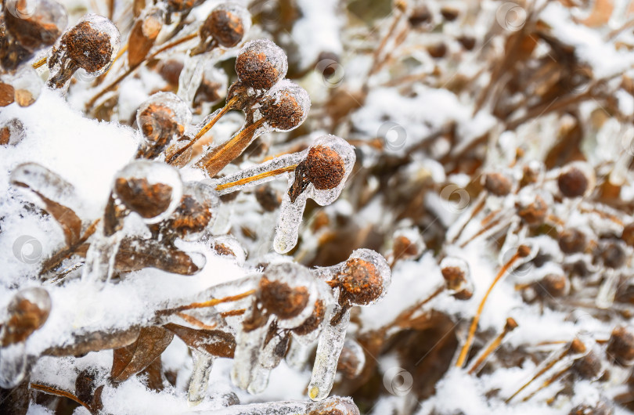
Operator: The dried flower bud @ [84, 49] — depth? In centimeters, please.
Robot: 15 centimeters
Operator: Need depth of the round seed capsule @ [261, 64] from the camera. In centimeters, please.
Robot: 15 centimeters
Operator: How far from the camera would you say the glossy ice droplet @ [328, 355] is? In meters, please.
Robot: 0.14 meters
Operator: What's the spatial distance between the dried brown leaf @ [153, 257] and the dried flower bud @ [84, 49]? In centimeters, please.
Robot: 4 centimeters
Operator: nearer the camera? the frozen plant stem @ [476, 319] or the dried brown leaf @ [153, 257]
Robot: The dried brown leaf
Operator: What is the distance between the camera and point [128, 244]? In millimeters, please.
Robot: 133 millimeters
